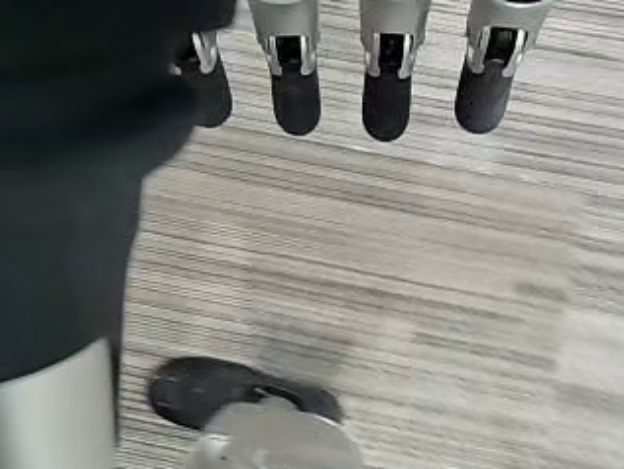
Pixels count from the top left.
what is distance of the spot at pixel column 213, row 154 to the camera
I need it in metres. 0.652 metres
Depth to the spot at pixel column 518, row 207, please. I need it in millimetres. 624 millimetres
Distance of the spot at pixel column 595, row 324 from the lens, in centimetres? 60.0 centimetres
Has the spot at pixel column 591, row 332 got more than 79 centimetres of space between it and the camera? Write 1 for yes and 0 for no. 0
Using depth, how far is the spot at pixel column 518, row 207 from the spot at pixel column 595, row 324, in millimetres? 139 millimetres
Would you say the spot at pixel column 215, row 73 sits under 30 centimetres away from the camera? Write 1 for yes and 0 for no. 1
